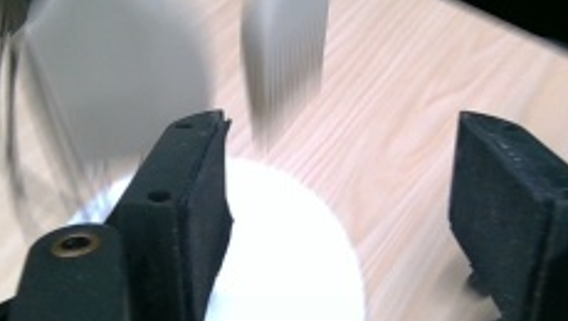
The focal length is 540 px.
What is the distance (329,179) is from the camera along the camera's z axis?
410 mm

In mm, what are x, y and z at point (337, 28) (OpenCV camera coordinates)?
(51, -127, 509)

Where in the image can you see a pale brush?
(282,33)

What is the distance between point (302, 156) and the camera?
1.378 ft

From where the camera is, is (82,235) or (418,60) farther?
(418,60)

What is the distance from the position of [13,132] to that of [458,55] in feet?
1.27

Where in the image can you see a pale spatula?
[117, 45]

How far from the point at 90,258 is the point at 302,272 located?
0.956 feet

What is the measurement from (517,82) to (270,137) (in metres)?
0.24

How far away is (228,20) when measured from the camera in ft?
1.67

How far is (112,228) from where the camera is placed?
0.07 metres

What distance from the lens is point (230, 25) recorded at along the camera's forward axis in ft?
1.66

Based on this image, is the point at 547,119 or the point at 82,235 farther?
the point at 547,119

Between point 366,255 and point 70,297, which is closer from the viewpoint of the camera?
point 70,297

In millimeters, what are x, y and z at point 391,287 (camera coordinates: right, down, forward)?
(73, 86, 361)

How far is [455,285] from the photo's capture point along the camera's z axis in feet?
1.20

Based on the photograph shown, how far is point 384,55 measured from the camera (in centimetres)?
49.3

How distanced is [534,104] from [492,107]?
1.59 inches

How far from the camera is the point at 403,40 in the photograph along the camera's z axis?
1.662 feet

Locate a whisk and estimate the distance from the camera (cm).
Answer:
[30,129], 42.3 cm
